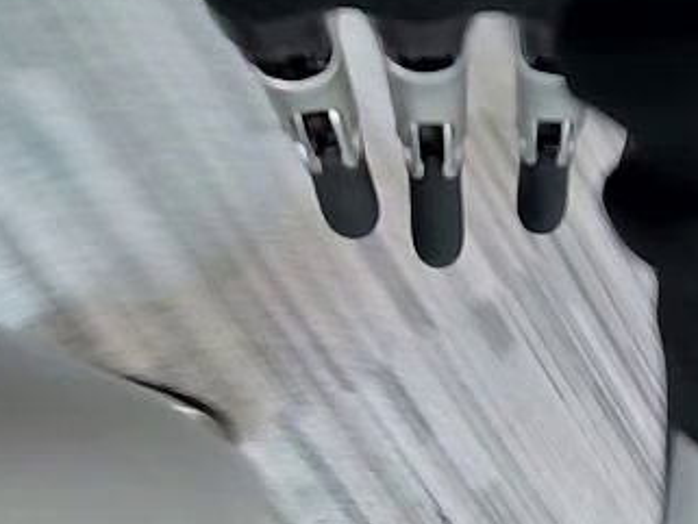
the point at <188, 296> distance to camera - 57.0 cm
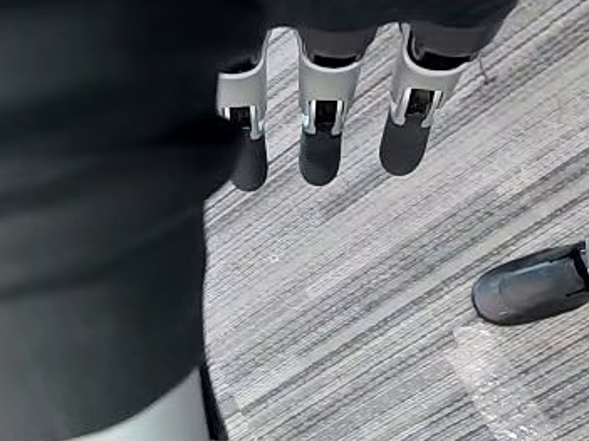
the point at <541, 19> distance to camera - 58.3 cm
